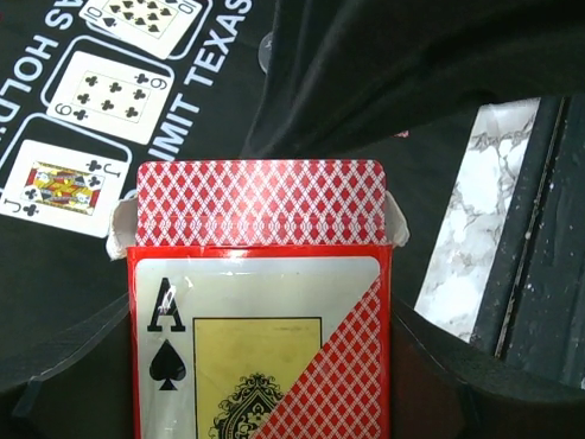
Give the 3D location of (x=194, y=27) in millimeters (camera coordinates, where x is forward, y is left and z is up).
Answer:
(403, 85, 165)

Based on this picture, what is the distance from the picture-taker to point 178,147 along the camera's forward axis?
0.373 m

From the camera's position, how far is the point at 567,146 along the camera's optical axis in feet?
1.303

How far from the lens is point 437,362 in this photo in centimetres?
8.4

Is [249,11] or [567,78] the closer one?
[567,78]

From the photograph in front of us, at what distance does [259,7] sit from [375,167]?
348 millimetres

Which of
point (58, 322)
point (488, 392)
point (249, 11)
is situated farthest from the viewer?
point (249, 11)

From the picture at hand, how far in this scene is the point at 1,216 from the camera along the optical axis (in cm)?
34.9

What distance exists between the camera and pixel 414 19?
0.268ft

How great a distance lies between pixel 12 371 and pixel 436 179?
35.0 centimetres

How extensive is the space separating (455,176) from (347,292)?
302 millimetres

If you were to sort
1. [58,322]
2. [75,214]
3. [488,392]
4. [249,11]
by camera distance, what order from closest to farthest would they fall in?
[488,392]
[58,322]
[75,214]
[249,11]

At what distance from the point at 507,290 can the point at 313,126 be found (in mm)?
303

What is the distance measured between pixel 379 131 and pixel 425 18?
39 mm

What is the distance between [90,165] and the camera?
364mm

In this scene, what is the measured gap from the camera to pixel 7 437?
6.1 cm

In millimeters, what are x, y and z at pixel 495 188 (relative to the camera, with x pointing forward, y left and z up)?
(382, -165, 25)

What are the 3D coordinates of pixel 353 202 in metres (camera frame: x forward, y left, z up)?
(0.114, -0.015, 0.004)

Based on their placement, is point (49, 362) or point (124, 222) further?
point (124, 222)

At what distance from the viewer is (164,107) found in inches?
15.02

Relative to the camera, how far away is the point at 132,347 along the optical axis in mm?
111

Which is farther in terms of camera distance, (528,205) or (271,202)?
(528,205)

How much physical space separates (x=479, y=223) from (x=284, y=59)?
0.282 metres
